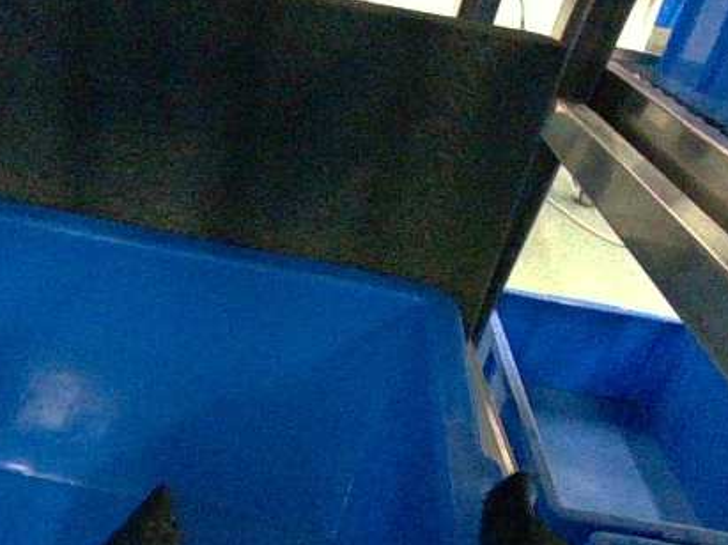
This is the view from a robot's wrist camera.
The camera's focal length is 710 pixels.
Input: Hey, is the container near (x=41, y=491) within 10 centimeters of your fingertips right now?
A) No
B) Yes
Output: A
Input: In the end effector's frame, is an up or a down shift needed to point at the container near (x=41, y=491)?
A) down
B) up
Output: A
